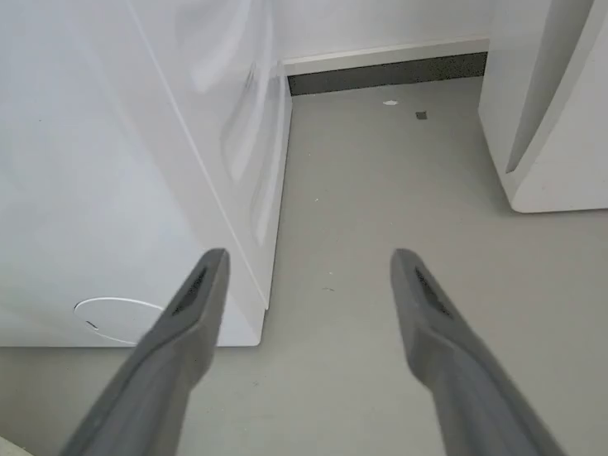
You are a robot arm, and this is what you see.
| farther from camera (the washing machine at <22, 151> vs the point at <174, 34>) | point at <174, 34> |
| camera range gap the point at <487, 127> over the point at <332, 347> (cm) | 11.4 |
| farther item, the point at <156, 248> vs the point at <313, 437> | point at <313, 437> |
| more distant of the point at <295, 349> / the point at <65, 60> | point at <295, 349> |
| straight-line distance the point at <295, 349> to the washing machine at <22, 151> (cm) | 32.5 |
| the point at <313, 437> ↔ the point at <156, 248> distance (cm) | 24.2 |
| the point at <332, 347> distance from the point at <65, 60> (cm) | 36.3 |
